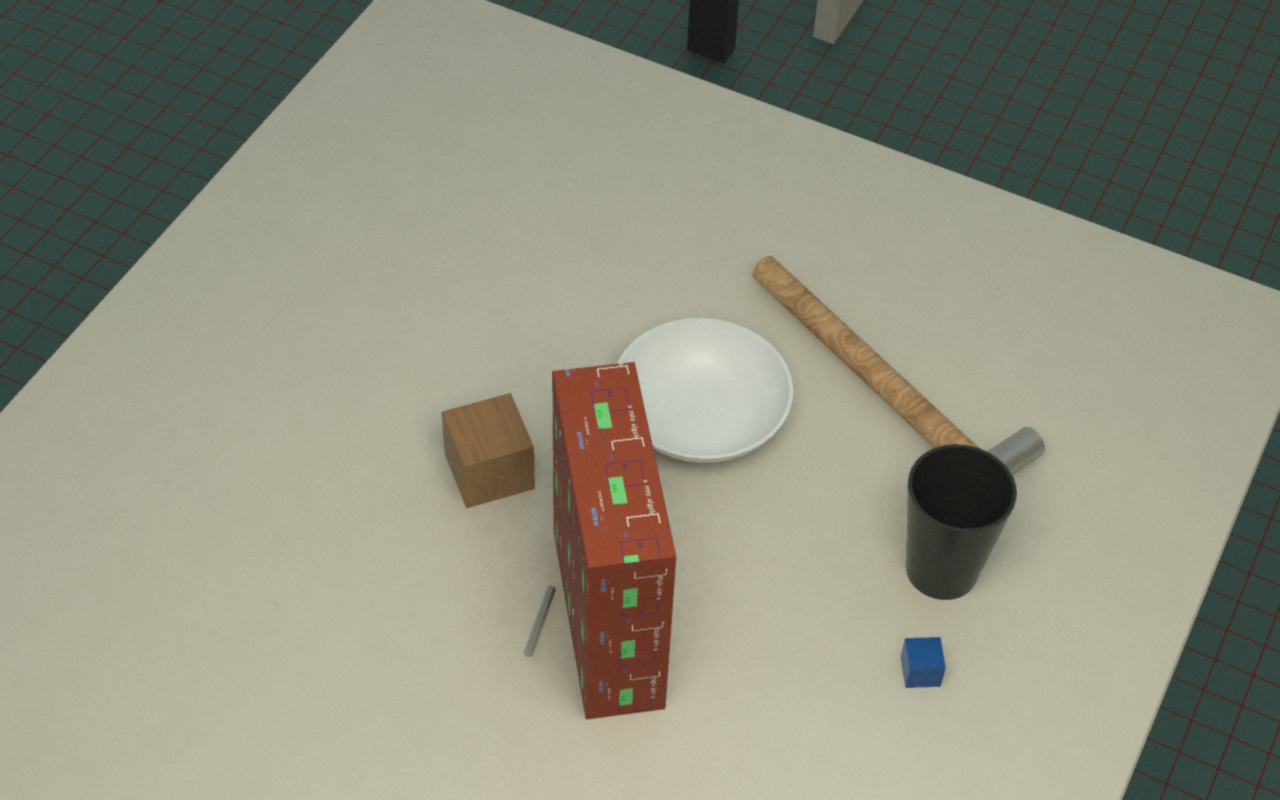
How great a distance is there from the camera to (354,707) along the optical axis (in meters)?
1.548

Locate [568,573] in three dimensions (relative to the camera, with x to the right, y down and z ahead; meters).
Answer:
(-0.053, 0.128, 1.551)

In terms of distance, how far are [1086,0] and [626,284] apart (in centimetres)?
175.1

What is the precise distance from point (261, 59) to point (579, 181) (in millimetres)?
1429

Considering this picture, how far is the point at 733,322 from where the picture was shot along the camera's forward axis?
179.2 centimetres

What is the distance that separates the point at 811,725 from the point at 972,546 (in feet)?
0.583

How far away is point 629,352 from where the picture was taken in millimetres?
1721

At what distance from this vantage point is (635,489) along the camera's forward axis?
1.430 meters

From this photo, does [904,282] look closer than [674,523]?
No

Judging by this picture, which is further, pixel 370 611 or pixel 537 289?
pixel 537 289

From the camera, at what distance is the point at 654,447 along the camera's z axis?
5.460 feet

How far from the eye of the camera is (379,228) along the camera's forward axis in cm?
185.0

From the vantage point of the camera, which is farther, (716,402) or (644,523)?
(716,402)

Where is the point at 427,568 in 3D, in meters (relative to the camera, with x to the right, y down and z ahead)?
(-0.165, 0.131, 1.626)

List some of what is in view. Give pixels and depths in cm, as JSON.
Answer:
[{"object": "hammer", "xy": [882, 372], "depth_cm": 172.9}, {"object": "cube", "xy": [488, 450], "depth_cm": 162.8}]

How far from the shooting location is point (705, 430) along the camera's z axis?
1713 millimetres

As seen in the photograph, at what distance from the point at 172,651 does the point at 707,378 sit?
489 millimetres

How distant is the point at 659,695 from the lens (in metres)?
1.536
